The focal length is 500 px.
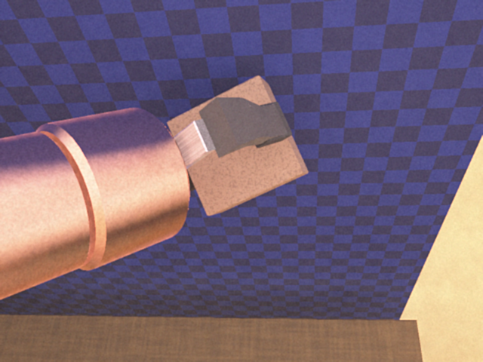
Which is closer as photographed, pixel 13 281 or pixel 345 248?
pixel 13 281

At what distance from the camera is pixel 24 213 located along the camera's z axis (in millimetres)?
189

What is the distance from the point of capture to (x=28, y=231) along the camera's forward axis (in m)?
0.190

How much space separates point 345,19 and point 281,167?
0.304 ft

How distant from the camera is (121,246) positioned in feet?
0.739

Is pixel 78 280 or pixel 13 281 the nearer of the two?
pixel 13 281

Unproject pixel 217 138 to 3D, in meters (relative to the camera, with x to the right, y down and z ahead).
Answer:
(-0.011, -0.020, 0.229)

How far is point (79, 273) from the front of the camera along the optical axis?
61.4 cm

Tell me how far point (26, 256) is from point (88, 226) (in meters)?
0.027

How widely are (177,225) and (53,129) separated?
0.241 feet

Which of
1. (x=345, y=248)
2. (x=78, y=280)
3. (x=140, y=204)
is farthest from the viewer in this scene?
(x=78, y=280)

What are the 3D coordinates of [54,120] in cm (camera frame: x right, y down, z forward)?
(-14.1, -4.6, 37.6)

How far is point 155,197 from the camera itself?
8.93 inches

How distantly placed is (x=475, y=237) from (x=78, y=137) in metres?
1.219

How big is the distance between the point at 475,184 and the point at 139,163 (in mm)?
1281

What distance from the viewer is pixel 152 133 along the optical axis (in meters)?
0.234

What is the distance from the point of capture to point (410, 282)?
1.919ft

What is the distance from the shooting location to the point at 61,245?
0.664 ft

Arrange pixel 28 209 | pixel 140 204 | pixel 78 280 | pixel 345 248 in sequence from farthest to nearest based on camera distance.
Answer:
pixel 78 280 → pixel 345 248 → pixel 140 204 → pixel 28 209

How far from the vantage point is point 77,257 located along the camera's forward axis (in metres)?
0.213

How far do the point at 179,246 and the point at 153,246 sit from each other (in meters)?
0.029

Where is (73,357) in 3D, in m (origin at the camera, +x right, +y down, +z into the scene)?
(-0.187, 0.197, 0.556)

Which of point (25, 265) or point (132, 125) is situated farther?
point (132, 125)
